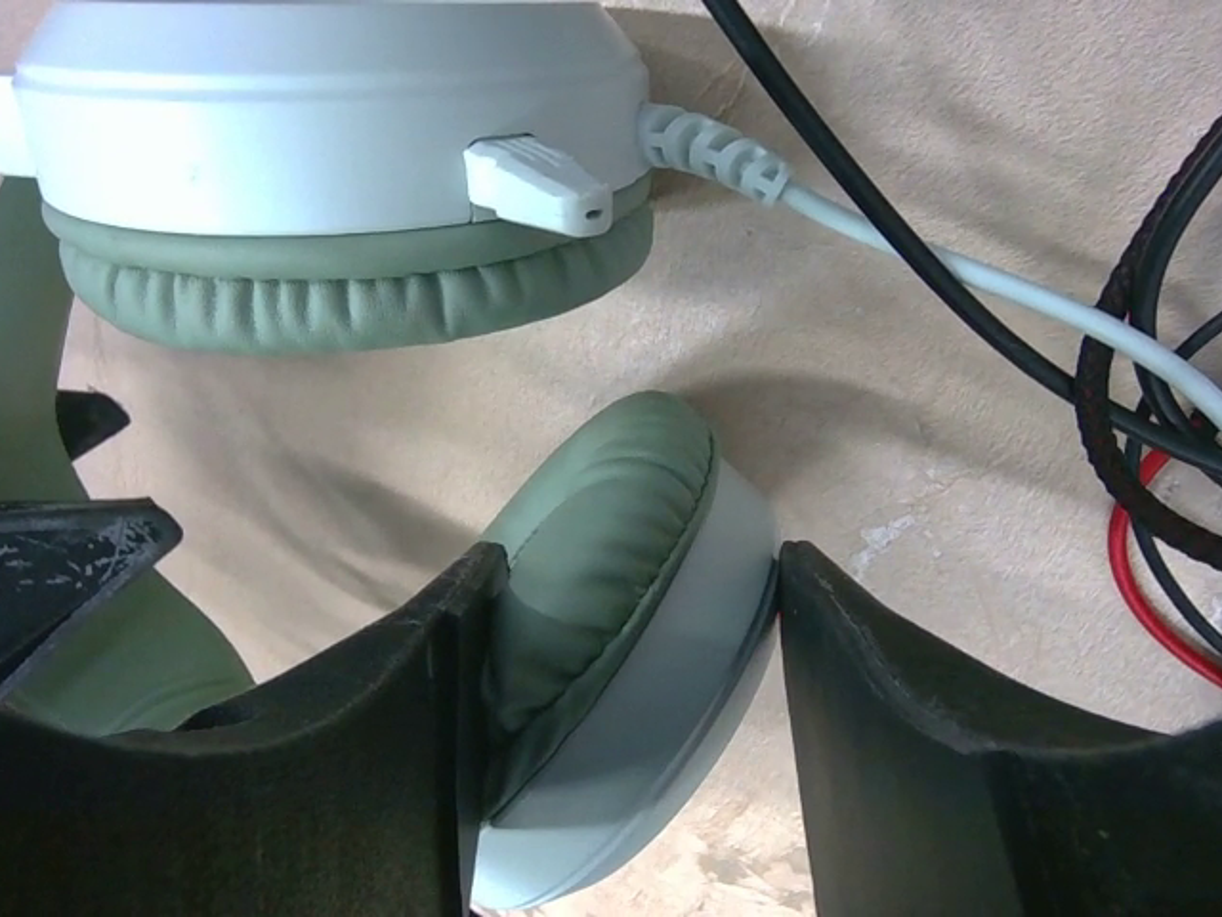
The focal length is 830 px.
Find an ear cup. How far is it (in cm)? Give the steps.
Pixel: (442, 285)
Edges: (71, 286), (645, 258)
Apparent span = √((645 − 71)² + (286 − 258)²) = 575 px
Real span ≈ 8.3 cm
Depth = focal length × real span ÷ apparent span = 830 × 8.3 ÷ 575 = 12.0 cm
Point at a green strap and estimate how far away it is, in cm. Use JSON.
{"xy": [144, 667], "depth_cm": 18.7}
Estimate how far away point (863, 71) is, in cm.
15.2
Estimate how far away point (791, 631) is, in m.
0.142
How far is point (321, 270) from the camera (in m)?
0.106
